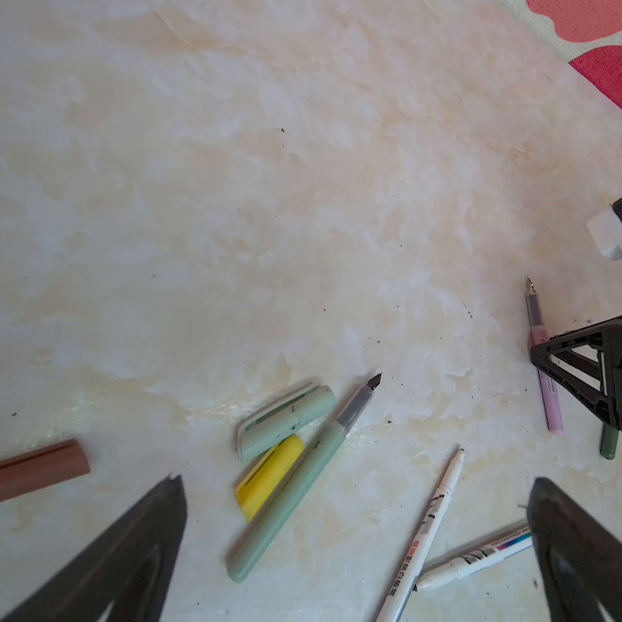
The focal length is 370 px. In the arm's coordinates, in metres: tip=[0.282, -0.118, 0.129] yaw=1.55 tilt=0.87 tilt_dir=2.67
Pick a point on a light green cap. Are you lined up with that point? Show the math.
Light green cap: pixel (287, 419)
Where the gripper would land, going straight down: (251, 452)
Offset right in the image: about 0.018 m
Offset up in the image: about 0.014 m
Image right, in the arm's axes = (cos(yaw), sin(yaw)) = (cos(1.55), sin(1.55)) = (0.021, 1.000)
Image up, in the arm's axes = (-sin(yaw), cos(yaw)) = (-1.000, 0.021)
Move = offset right * image right + offset up * image up = 0.018 * (0.021, 1.000) + 0.014 * (-1.000, 0.021) = (-0.014, 0.018) m
New position = tip + move = (0.282, -0.118) + (-0.014, 0.018) = (0.268, -0.100) m
Distance to move = sqrt((-0.014)^2 + 0.018^2) = 0.023 m
Lined up (within 0.02 m)? 0.023 >= 0.02, so no
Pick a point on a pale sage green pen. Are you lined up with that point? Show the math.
Pale sage green pen: pixel (298, 488)
Where the gripper would land, going straight down: (251, 452)
Offset right in the image: about 0.026 m
Offset up in the image: about -0.017 m
Image right, in the arm's axes = (cos(yaw), sin(yaw)) = (cos(1.55), sin(1.55)) = (0.021, 1.000)
Image up, in the arm's axes = (-sin(yaw), cos(yaw)) = (-1.000, 0.021)
Move = offset right * image right + offset up * image up = 0.026 * (0.021, 1.000) + (-0.017) * (-1.000, 0.021) = (0.018, 0.026) m
New position = tip + move = (0.282, -0.118) + (0.018, 0.026) = (0.300, -0.092) m
Distance to move = sqrt(0.018^2 + 0.026^2) = 0.032 m
Lined up (within 0.02 m)? 0.032 >= 0.02, so no
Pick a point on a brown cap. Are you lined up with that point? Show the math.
Brown cap: pixel (17, 477)
Where the gripper would land, going straight down: (251, 452)
Offset right in the image: about -0.091 m
Offset up in the image: about -0.004 m
Image right, in the arm's axes = (cos(yaw), sin(yaw)) = (cos(1.55), sin(1.55)) = (0.021, 1.000)
Image up, in the arm's axes = (-sin(yaw), cos(yaw)) = (-1.000, 0.021)
Move = offset right * image right + offset up * image up = -0.091 * (0.021, 1.000) + (-0.004) * (-1.000, 0.021) = (0.002, -0.091) m
New position = tip + move = (0.282, -0.118) + (0.002, -0.091) = (0.284, -0.209) m
Distance to move = sqrt(0.002^2 + (-0.091)^2) = 0.091 m
Lined up (within 0.02 m)? 0.091 >= 0.02, so no
